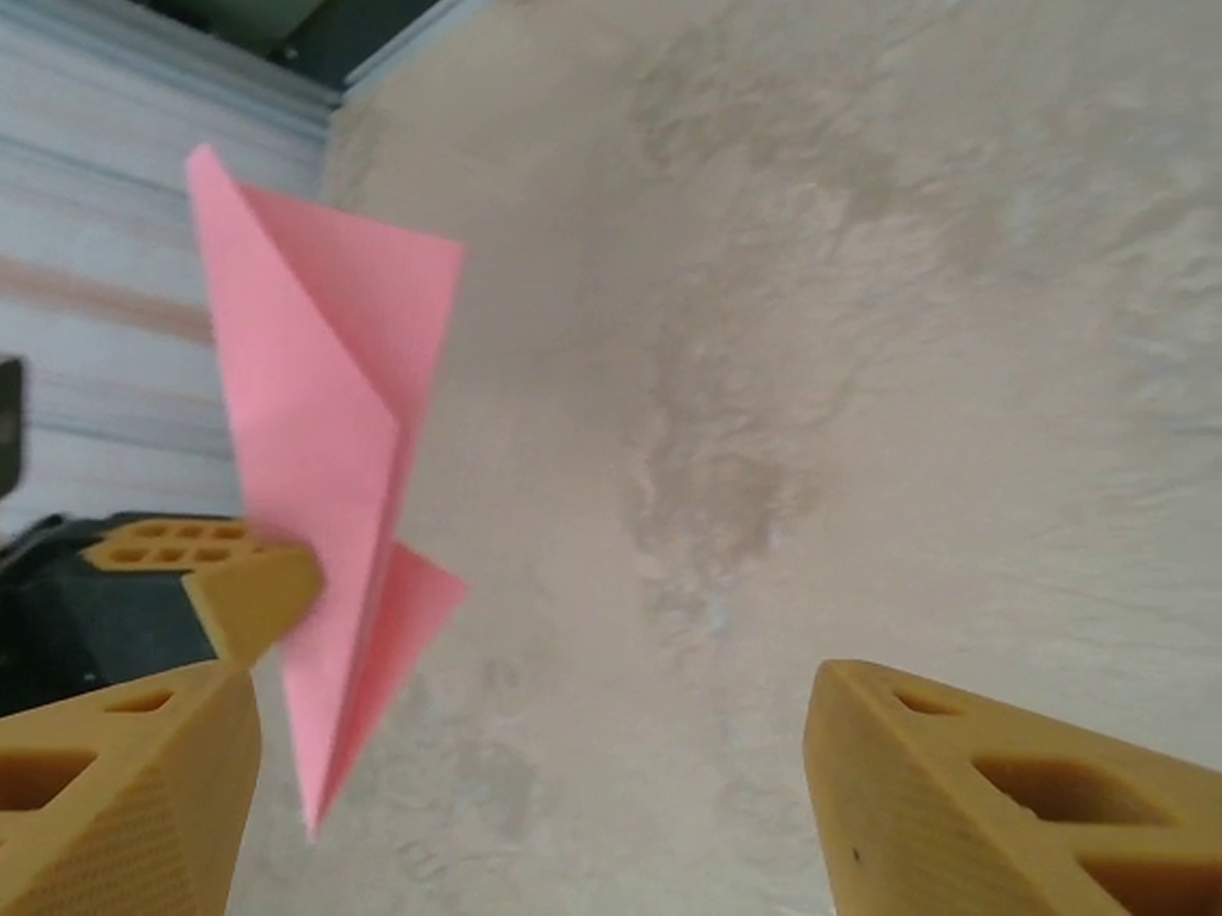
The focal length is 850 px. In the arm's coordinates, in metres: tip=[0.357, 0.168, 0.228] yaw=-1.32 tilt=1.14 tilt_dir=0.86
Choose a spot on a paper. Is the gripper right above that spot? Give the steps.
Paper: pixel (332, 300)
Where the gripper would land: (1187, 715)
Gap right in the image ≈ -0.140 m
Gap up in the image ≈ 0.117 m
Image right, in the arm's axes = (cos(yaw), sin(yaw)) = (cos(-1.32), sin(-1.32)) = (0.248, -0.969)
Image up, in the arm's axes = (-sin(yaw), cos(yaw)) = (0.969, 0.248)
Move = gap right · image right + gap up · image up = -0.140 · (0.248, -0.969) + 0.117 · (0.969, 0.248) = (0.079, 0.165) m
Target = tip + move = (0.357, 0.168) + (0.079, 0.165) = (0.436, 0.333) m
Length of the move = √(0.079² + 0.165²) = 0.183 m
Lined up (within 0.02 m)? 0.183 ≥ 0.02, so no
